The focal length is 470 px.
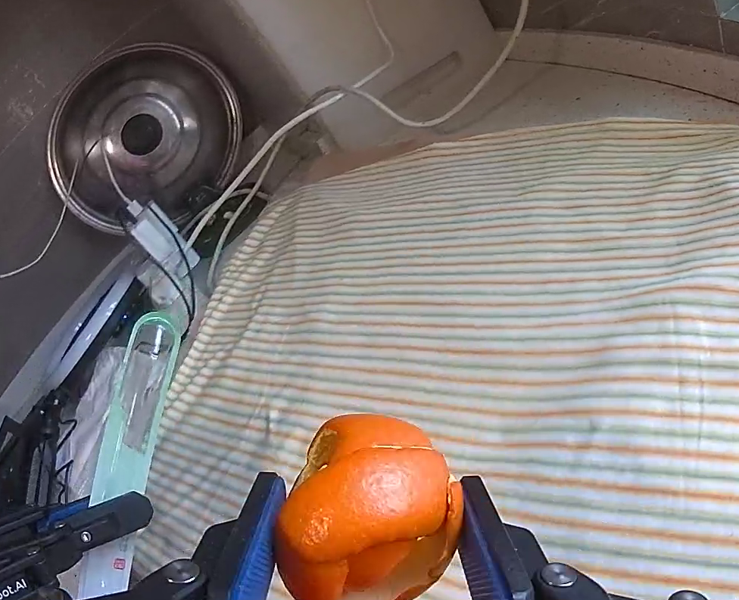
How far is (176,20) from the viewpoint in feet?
1.925

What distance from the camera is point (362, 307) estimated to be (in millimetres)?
341

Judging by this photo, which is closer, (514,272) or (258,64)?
(514,272)

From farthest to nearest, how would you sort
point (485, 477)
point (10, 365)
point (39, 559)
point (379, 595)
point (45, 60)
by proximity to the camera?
point (10, 365) → point (45, 60) → point (485, 477) → point (39, 559) → point (379, 595)

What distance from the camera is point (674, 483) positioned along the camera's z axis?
0.506 feet

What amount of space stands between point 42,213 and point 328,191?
48.6 centimetres

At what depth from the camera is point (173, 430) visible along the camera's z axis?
1.157 feet

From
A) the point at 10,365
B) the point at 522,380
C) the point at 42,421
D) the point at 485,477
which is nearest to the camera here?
the point at 485,477

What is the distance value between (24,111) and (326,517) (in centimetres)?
75.4

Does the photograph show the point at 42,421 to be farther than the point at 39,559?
Yes

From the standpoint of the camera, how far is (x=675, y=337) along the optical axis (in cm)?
19.7

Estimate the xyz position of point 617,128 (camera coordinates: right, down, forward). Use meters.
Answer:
(0.205, -0.150, 0.334)

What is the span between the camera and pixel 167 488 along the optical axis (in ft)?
1.020

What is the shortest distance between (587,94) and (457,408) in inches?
15.36

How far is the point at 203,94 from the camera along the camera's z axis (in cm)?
63.3

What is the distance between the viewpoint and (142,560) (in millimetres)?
272

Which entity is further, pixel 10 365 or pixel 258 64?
pixel 10 365

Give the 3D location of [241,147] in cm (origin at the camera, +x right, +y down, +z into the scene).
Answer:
(-20.4, -25.1, 70.7)

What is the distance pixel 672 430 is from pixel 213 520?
27.8cm

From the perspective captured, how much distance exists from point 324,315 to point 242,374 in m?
0.080

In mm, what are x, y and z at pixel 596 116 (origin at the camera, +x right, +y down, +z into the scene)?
(221, -188, 398)

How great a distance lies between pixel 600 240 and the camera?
0.893 feet

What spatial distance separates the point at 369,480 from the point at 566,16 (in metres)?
0.569
